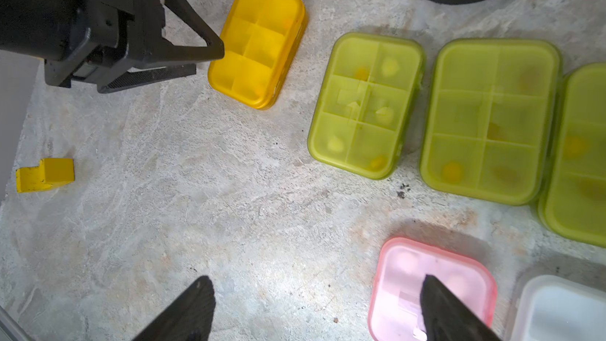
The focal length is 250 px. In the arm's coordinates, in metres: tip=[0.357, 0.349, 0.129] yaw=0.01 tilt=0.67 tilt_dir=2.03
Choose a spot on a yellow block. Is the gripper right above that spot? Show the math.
Yellow block: at (44, 175)
Going straight down, the gripper lands at: (359, 232)
Offset right in the picture: about -0.369 m
Offset up in the picture: about 0.042 m
Picture right, in the arm's axes = (cos(yaw), sin(yaw)) = (cos(0.01), sin(0.01)) = (1.000, 0.010)
Picture up, in the arm's axes = (-sin(yaw), cos(yaw)) = (-0.010, 1.000)
Move = offset right * picture right + offset up * picture up = -0.369 * (1.000, 0.010) + 0.042 * (-0.010, 1.000) = (-0.369, 0.038) m
Goal = tip + move = (0.357, 0.349) + (-0.369, 0.038) = (-0.012, 0.387) m
Length of the move = sqrt((-0.369)^2 + 0.038^2) = 0.371 m
Lined up (within 0.02 m)? 0.371 >= 0.02, so no
